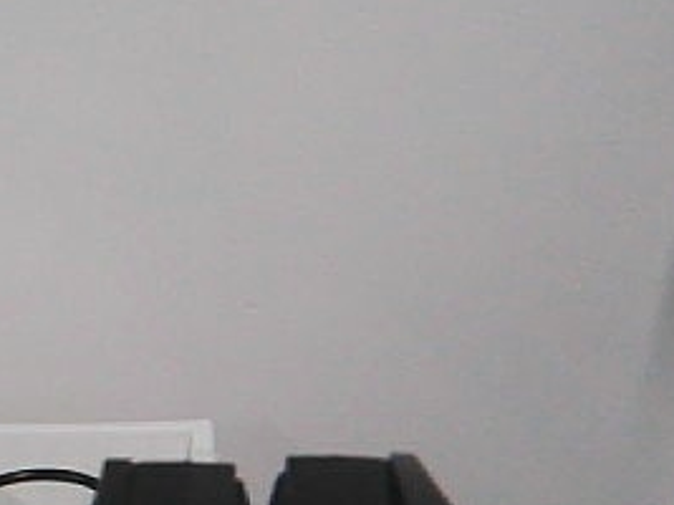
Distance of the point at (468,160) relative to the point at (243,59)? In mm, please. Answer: 139 mm
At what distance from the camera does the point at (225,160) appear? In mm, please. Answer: 692 mm
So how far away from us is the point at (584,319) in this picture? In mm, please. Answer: 746 mm
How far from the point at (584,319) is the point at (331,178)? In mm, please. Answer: 174 mm
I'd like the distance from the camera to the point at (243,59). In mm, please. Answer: 676 mm
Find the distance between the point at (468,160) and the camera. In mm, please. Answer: 707 mm
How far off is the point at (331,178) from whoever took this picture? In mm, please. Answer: 702 mm
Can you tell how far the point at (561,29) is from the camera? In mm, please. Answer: 689 mm
